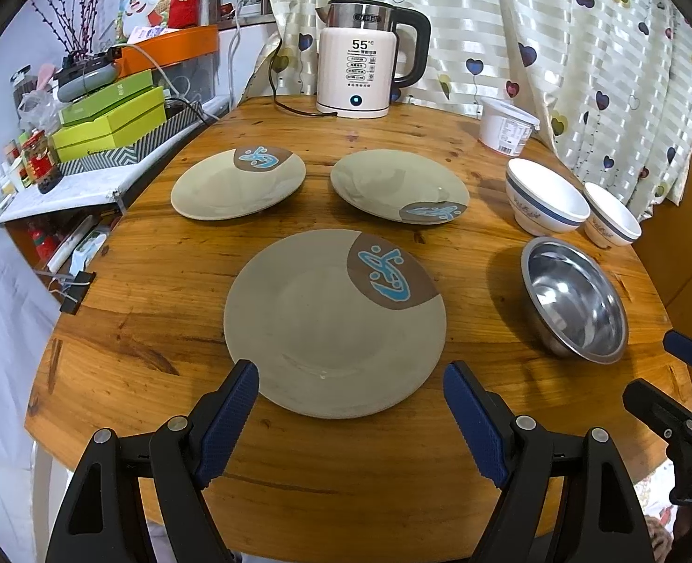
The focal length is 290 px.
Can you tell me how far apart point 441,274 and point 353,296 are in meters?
0.080

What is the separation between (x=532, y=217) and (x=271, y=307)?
26.5cm

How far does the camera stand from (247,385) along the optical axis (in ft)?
0.324

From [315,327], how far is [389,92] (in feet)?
1.635

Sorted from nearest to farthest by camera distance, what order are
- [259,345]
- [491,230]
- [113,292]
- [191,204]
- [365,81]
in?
[259,345], [113,292], [191,204], [491,230], [365,81]

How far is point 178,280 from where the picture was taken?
21.1 cm

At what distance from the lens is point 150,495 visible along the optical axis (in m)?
0.106

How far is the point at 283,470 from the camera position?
0.132 meters

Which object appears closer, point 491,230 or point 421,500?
point 421,500

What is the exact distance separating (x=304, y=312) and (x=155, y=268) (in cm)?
14.8

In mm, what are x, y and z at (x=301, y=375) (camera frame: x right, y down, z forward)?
(-27, 56, 165)

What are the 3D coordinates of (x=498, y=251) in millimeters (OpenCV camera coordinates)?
(152, -31, 258)

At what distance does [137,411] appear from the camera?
0.140 metres

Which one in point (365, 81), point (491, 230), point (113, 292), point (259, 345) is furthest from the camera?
point (365, 81)

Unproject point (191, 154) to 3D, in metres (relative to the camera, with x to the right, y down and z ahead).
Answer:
(-0.234, -0.194, 0.360)

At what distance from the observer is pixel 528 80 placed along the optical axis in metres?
0.470

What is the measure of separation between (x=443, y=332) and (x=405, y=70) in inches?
23.45

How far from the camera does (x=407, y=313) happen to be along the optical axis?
0.197m

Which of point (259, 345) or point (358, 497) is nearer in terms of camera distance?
point (358, 497)

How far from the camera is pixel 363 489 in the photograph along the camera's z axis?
0.419ft

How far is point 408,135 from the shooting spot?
43.0 centimetres

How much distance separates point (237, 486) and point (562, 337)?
0.223 m

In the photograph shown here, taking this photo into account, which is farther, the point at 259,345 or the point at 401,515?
the point at 259,345
